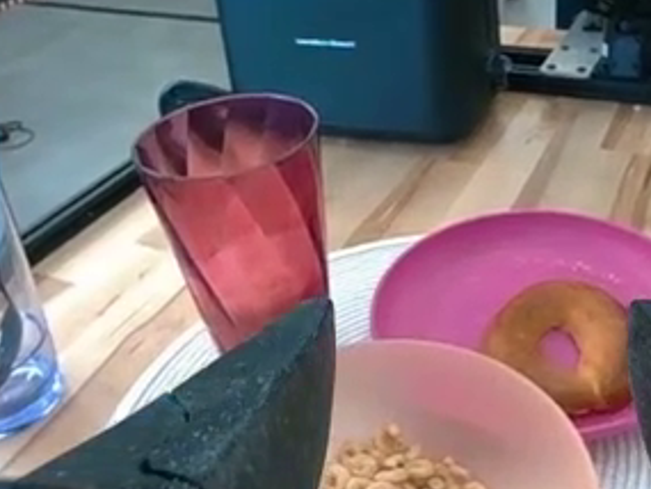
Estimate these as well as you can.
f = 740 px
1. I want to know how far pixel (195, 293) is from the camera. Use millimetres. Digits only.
394
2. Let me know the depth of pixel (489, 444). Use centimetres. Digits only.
33.7
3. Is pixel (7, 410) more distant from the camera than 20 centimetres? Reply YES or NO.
YES
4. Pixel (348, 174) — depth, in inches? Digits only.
25.1
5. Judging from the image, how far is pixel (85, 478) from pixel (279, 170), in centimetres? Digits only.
28.8
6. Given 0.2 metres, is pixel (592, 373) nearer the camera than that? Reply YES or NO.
NO
